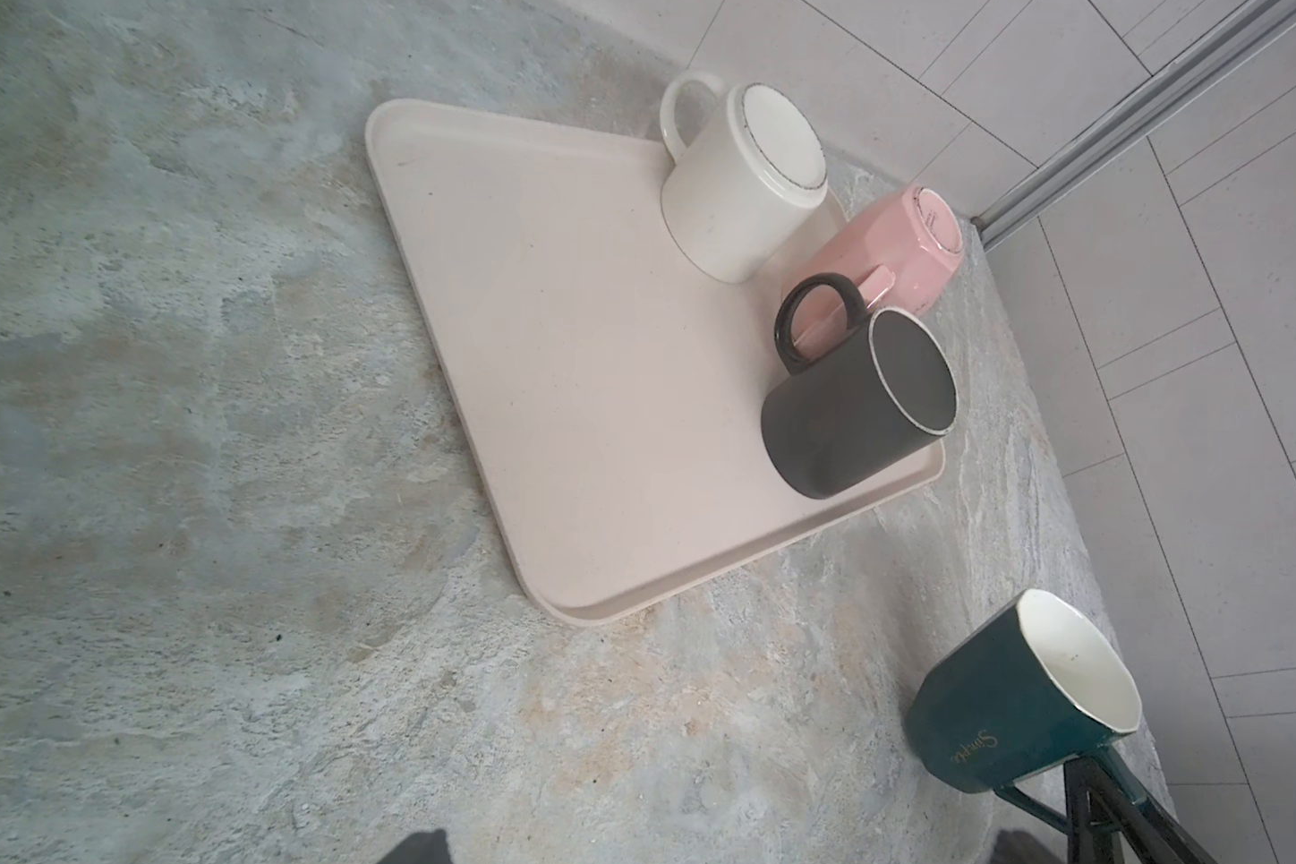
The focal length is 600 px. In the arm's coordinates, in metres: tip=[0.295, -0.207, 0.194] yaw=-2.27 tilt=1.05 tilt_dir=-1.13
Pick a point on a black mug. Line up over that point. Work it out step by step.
Black mug: pixel (865, 402)
Spot straight below the gripper: (445, 829)
Gap right in the picture ≈ 0.165 m
Gap up in the picture ≈ 0.197 m
Picture right, in the arm's axes = (cos(yaw), sin(yaw)) = (cos(-2.27), sin(-2.27)) = (-0.644, -0.765)
Picture up, in the arm's axes = (-sin(yaw), cos(yaw)) = (0.765, -0.644)
Move = gap right × picture right + gap up × picture up = 0.165 × (-0.644, -0.765) + 0.197 × (0.765, -0.644) = (0.044, -0.253) m
Target = tip + move = (0.295, -0.207) + (0.044, -0.253) = (0.339, -0.460) m
Distance to move = √(0.044² + (-0.253)²) = 0.257 m
Lined up to begin with (within 0.02 m)? 0.257 ≥ 0.02, so no
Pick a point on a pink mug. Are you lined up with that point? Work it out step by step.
Pink mug: pixel (895, 249)
Spot straight below the gripper: (445, 829)
Gap right in the picture ≈ 0.189 m
Gap up in the picture ≈ 0.307 m
Picture right, in the arm's axes = (cos(yaw), sin(yaw)) = (cos(-2.27), sin(-2.27)) = (-0.644, -0.765)
Picture up, in the arm's axes = (-sin(yaw), cos(yaw)) = (0.765, -0.644)
Move = gap right × picture right + gap up × picture up = 0.189 × (-0.644, -0.765) + 0.307 × (0.765, -0.644) = (0.113, -0.342) m
Target = tip + move = (0.295, -0.207) + (0.113, -0.342) = (0.408, -0.549) m
Distance to move = √(0.113² + (-0.342)²) = 0.360 m
Lined up (within 0.02 m)? 0.360 ≥ 0.02, so no
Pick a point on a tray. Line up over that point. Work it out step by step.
Tray: pixel (609, 361)
Spot straight below the gripper: (445, 829)
Gap right in the picture ≈ 0.044 m
Gap up in the picture ≈ 0.221 m
Picture right, in the arm's axes = (cos(yaw), sin(yaw)) = (cos(-2.27), sin(-2.27)) = (-0.644, -0.765)
Picture up, in the arm's axes = (-sin(yaw), cos(yaw)) = (0.765, -0.644)
Move = gap right × picture right + gap up × picture up = 0.044 × (-0.644, -0.765) + 0.221 × (0.765, -0.644) = (0.141, -0.176) m
Target = tip + move = (0.295, -0.207) + (0.141, -0.176) = (0.436, -0.383) m
Distance to move = √(0.141² + (-0.176)²) = 0.226 m
Lined up to begin with (within 0.02 m)? 0.226 ≥ 0.02, so no
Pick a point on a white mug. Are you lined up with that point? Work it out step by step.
White mug: pixel (746, 185)
Spot straight below the gripper: (445, 829)
Gap right in the picture ≈ 0.092 m
Gap up in the picture ≈ 0.322 m
Picture right, in the arm's axes = (cos(yaw), sin(yaw)) = (cos(-2.27), sin(-2.27)) = (-0.644, -0.765)
Picture up, in the arm's axes = (-sin(yaw), cos(yaw)) = (0.765, -0.644)
Move = gap right × picture right + gap up × picture up = 0.092 × (-0.644, -0.765) + 0.322 × (0.765, -0.644) = (0.187, -0.278) m
Target = tip + move = (0.295, -0.207) + (0.187, -0.278) = (0.482, -0.485) m
Distance to move = √(0.187² + (-0.278)²) = 0.335 m
Lined up (within 0.02 m)? 0.335 ≥ 0.02, so no
